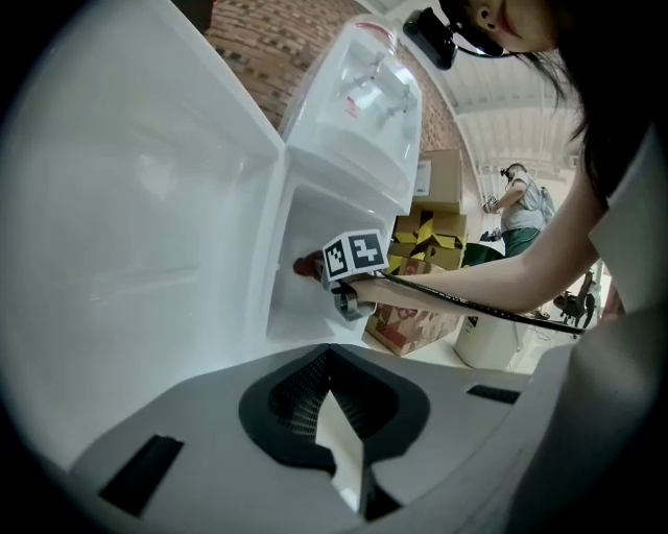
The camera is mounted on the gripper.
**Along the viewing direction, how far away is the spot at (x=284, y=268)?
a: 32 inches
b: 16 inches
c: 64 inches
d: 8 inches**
b

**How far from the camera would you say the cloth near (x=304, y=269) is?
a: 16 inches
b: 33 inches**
a

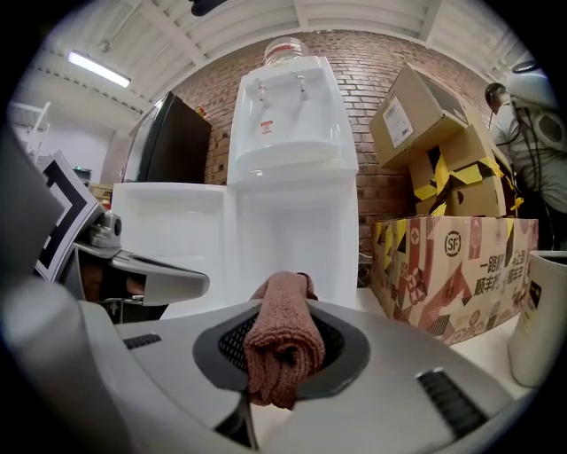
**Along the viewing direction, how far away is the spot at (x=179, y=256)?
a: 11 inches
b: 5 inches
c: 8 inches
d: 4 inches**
a

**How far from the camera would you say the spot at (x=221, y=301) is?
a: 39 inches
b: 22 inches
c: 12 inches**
c

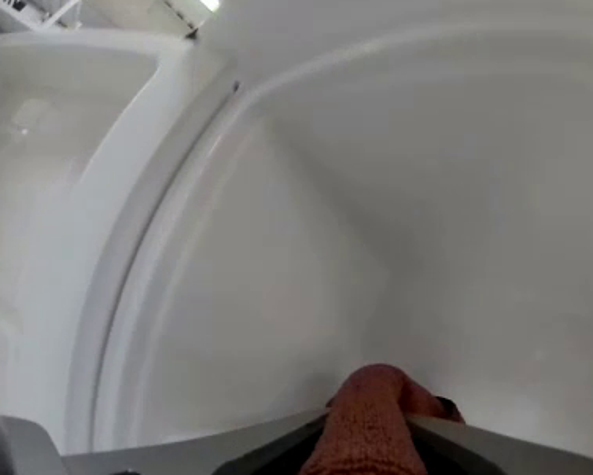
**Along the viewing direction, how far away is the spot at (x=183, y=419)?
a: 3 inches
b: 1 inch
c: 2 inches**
a

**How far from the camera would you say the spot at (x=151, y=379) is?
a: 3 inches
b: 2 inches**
a

